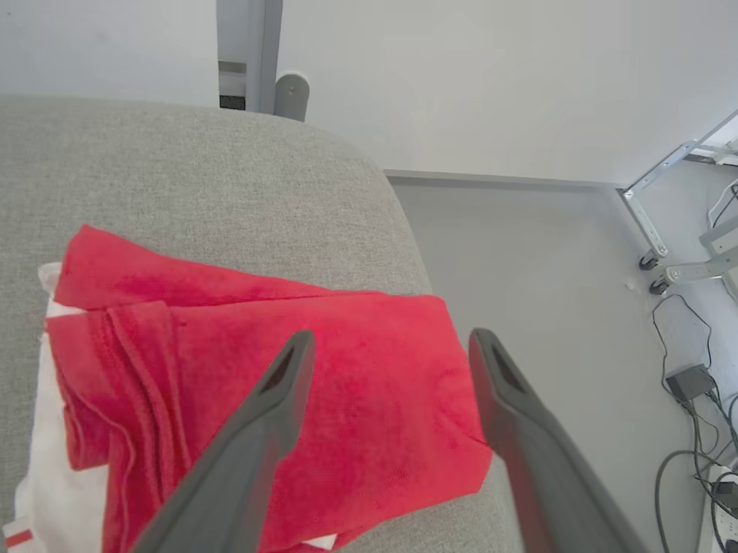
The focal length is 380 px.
Prompt: Does the surface at (556, 468) lie beyond 10 cm of the camera?
Response: no

Prompt: depth of the surface at (144, 205) relative to the surface at (59, 527), how much more
Answer in a sentence.
Response: Compared with the surface at (59, 527), the surface at (144, 205) is farther from the lens by 10.4 cm.

Prompt: Quick one: depth of the surface at (378, 349)? Answer in a sentence.
Response: The z-distance from the camera to the surface at (378, 349) is 21.9 cm.

